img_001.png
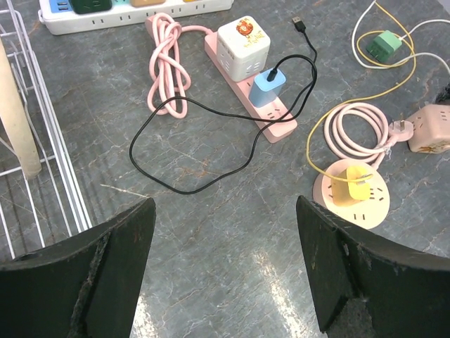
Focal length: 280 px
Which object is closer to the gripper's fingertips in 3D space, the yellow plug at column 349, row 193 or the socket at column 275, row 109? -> The yellow plug.
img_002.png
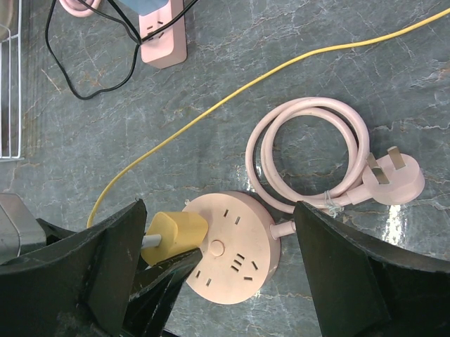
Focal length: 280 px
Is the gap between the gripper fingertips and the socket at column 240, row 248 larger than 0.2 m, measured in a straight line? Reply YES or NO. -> NO.
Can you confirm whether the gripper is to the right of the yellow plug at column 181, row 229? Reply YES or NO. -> YES.
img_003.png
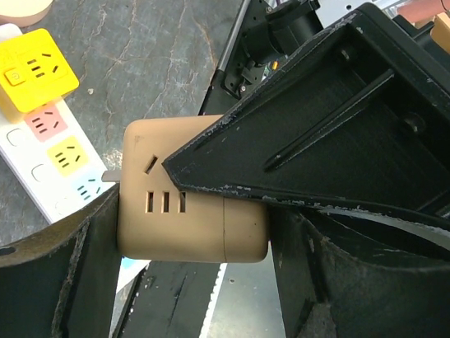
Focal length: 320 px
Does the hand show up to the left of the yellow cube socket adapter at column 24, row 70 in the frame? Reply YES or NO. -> NO.
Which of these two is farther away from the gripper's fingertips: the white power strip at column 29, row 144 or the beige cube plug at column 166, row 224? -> The white power strip.
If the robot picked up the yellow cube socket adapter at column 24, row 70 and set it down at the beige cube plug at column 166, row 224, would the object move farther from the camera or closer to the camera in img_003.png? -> Closer.
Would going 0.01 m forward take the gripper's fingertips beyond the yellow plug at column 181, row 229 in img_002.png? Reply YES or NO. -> NO.
